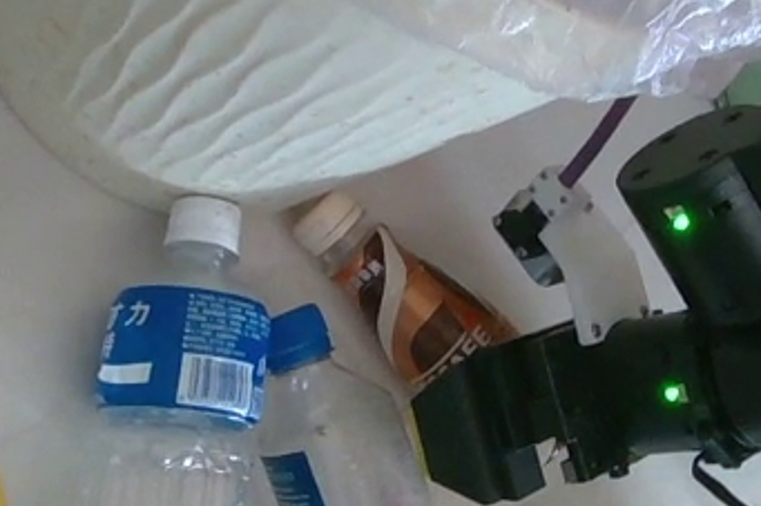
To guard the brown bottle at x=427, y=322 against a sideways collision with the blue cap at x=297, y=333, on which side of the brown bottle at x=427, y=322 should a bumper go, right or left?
left

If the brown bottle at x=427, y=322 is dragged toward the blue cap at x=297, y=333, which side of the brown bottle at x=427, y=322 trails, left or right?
right

